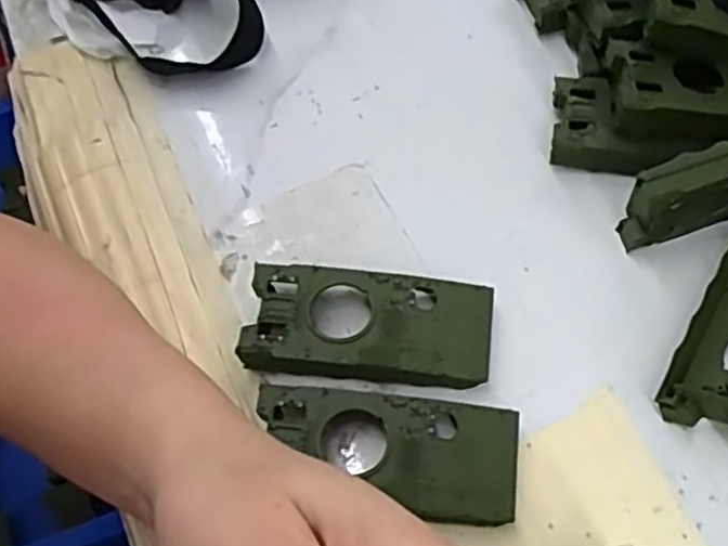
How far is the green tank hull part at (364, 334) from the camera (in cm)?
33.2
